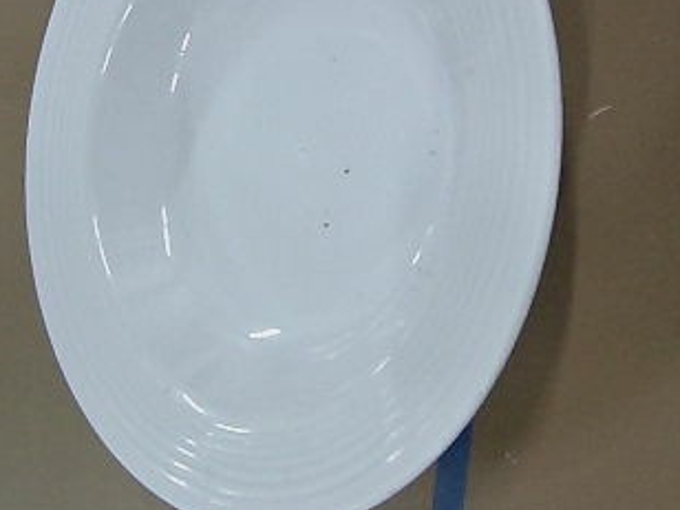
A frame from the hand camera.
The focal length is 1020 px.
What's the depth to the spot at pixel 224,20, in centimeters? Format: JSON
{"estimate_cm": 33.9}
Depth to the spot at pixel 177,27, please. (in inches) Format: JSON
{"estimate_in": 13.6}
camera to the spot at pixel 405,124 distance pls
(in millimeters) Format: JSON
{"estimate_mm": 295}
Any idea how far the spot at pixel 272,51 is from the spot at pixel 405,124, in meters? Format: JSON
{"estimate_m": 0.061}
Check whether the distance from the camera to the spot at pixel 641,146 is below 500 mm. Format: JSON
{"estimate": true}
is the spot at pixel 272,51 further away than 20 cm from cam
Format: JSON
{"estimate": true}
